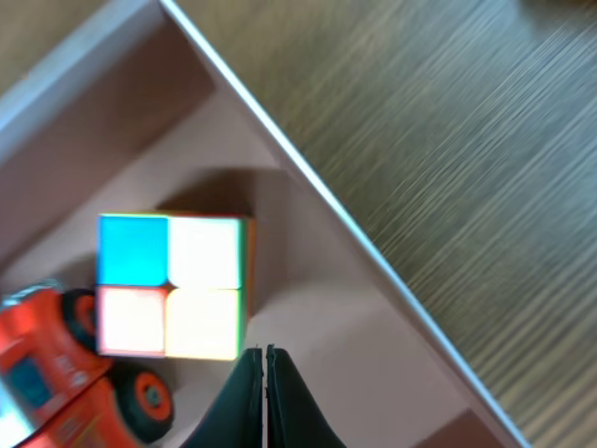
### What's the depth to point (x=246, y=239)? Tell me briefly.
The photo places point (x=246, y=239) at a depth of 6.0 inches.

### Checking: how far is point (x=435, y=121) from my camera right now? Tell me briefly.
Along the camera's viewing axis, point (x=435, y=121) is 7.2 inches out.

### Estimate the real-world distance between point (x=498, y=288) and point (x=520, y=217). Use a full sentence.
The vector from point (x=498, y=288) to point (x=520, y=217) has a length of 1.3 inches.

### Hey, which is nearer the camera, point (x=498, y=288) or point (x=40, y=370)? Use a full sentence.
Between point (x=498, y=288) and point (x=40, y=370), the one that comes first in depth is point (x=40, y=370).

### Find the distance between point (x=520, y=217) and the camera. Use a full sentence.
From the viewpoint of this photo, point (x=520, y=217) is 7.4 inches away.

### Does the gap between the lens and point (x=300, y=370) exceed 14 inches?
no

